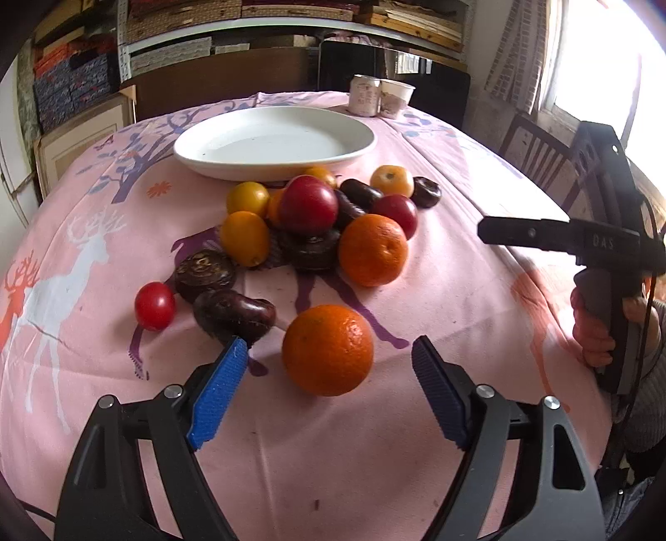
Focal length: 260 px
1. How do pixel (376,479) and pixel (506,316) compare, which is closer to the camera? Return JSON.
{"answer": "pixel (376,479)"}
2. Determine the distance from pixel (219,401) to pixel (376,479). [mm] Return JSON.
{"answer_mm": 86}
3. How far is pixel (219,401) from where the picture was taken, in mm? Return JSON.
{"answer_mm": 75}
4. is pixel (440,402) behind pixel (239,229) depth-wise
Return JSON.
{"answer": false}
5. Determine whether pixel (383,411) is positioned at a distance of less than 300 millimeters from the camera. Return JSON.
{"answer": true}
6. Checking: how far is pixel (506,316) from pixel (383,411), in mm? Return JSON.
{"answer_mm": 123}
